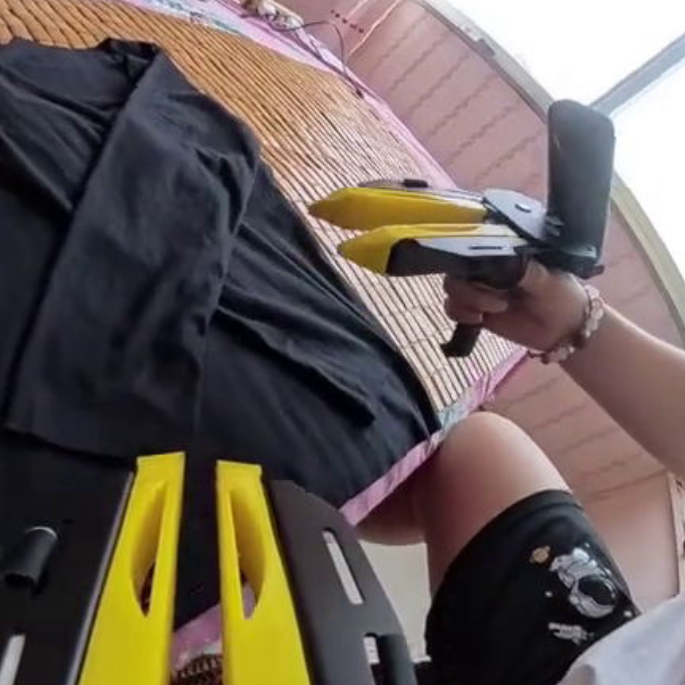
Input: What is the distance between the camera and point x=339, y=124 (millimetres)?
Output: about 942 millimetres
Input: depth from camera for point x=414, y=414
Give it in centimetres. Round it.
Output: about 48 centimetres
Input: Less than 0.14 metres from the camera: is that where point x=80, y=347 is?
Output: no
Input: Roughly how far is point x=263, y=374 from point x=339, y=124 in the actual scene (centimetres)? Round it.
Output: about 77 centimetres
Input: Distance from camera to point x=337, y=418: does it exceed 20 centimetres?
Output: yes
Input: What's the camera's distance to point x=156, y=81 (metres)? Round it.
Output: about 0.52 metres
